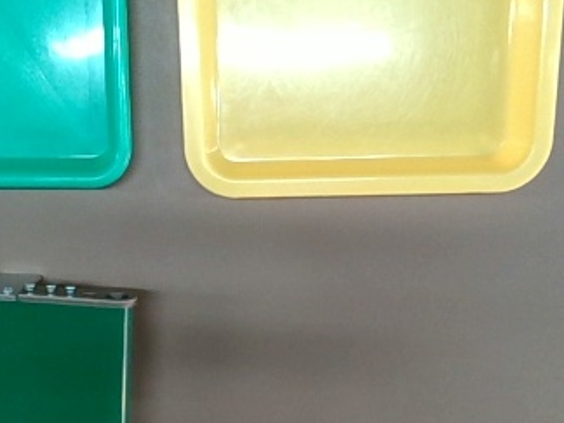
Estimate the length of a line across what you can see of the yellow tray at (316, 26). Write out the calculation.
Physical size ≈ 26.2 cm
Opposite edges: (181, 26), (559, 26)
Size in pixels = 559 − 181 = 378 px
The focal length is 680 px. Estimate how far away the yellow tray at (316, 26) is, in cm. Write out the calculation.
Depth = focal length × physical size ÷ size in pixels = 680 × 26.2 ÷ 378 = 47.1 cm
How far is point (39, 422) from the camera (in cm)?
49.6
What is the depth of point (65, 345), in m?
0.483
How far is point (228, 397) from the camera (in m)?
0.559
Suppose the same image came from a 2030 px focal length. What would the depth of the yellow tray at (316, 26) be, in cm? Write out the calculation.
Depth = focal length × physical size ÷ size in pixels = 2030 × 26.2 ÷ 378 = 140.7 cm
